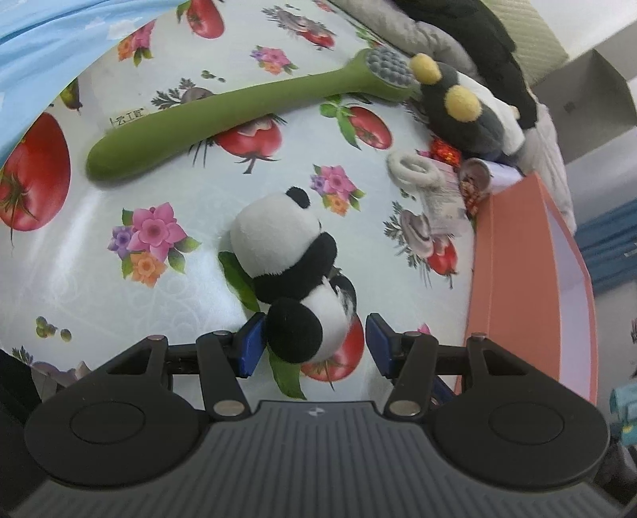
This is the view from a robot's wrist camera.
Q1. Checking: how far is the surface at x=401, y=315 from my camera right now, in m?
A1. The surface at x=401, y=315 sits about 0.270 m away.

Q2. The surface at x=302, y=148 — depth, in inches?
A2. The surface at x=302, y=148 sits about 10.9 in away.

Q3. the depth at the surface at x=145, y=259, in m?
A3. Depth: 0.171 m.

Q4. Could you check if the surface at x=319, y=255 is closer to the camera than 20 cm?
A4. Yep.

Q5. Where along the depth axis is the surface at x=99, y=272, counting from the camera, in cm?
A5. The depth is 15.1 cm.

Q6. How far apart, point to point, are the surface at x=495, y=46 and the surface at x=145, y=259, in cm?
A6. My estimate is 74.3 cm.

